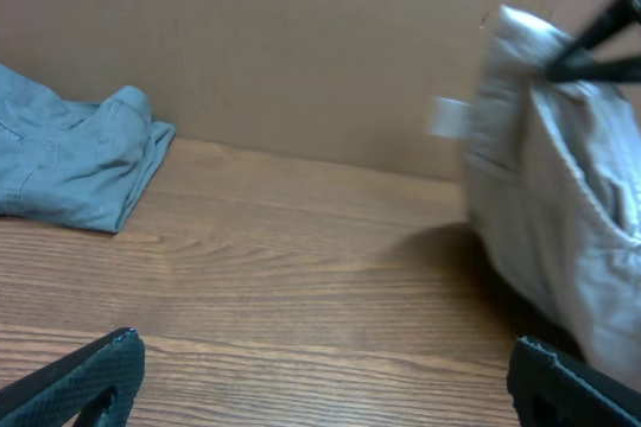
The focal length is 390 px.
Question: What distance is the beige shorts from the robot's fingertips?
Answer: roughly 232 mm

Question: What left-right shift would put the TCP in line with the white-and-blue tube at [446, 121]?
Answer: not in this picture

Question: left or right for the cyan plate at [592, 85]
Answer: not in this picture

